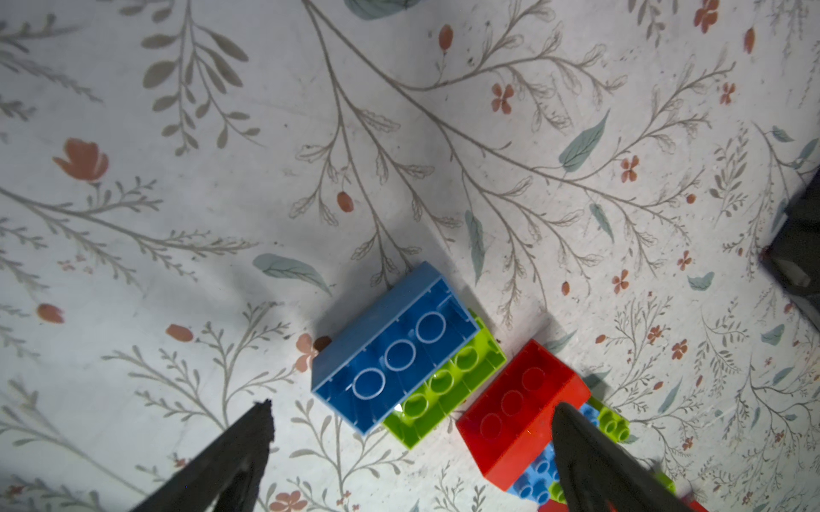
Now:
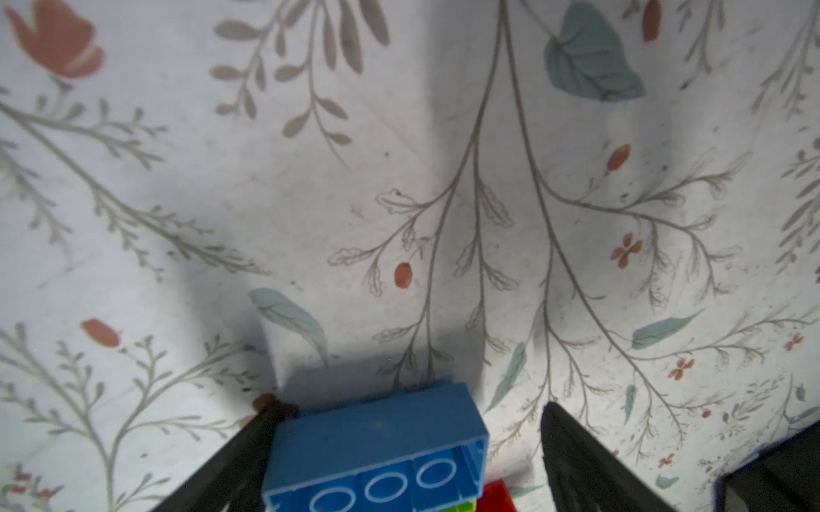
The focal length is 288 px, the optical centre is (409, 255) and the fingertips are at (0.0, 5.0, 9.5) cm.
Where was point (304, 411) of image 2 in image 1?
[333, 337]
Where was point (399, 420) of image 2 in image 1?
[387, 303]
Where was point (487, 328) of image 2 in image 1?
[431, 213]
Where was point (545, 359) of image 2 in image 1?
[496, 215]
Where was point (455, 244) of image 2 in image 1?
[367, 161]
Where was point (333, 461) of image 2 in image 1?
[348, 349]
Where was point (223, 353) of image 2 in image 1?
[258, 315]
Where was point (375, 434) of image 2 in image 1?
[373, 320]
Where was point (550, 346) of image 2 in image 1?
[493, 203]
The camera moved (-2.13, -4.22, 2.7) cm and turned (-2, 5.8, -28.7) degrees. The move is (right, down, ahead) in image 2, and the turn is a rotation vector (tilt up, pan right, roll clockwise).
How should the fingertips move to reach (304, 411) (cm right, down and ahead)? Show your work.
Same point in image 1: (333, 337)
Lens distortion: small
Corrected for the turn = (333, 337) rotated by (2, -5.8, 28.7) degrees = (274, 274)
Shift in y = 274 - 411 = -137 px
Pixels from centre = 274 - 255 = 19 px
Depth = (focal length × move down - pixels from centre × move ahead) / shift = (288 × (-4.22) - 19 × 2.7) / (-137) = (-1215.36 - 51.3) / (-137) = -1266.66 / (-137) = 9.2 cm
Right of the camera ≈ -3.4 cm
Down from the camera ≈ 4.7 cm
Offset = (right, down, depth) - fingertips = (-3.4, 4.7, 9.2) - (0.0, 5.0, 9.5) = (-3.4, -0.3, -0.3) cm
Between the fingers? maybe
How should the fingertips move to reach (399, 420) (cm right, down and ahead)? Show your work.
Same point in image 1: (387, 303)
Lens distortion: small
Corrected for the turn = (387, 303) rotated by (2, -5.8, 28.7) degrees = (340, 270)
Shift in y = 270 - 420 = -150 px
Pixels from centre = 270 - 255 = 15 px
Depth = (focal length × move down - pixels from centre × move ahead) / shift = (288 × (-4.22) - 15 × 2.7) / (-150) = (-1215.36 - 40.5) / (-150) = -1255.86 / (-150) = 8.4 cm
Right of the camera ≈ -0.3 cm
Down from the camera ≈ 4.5 cm
Offset = (right, down, depth) - fingertips = (-0.3, 4.5, 8.4) - (0.0, 5.0, 9.5) = (-0.3, -0.5, -1.1) cm
Between the fingers? yes
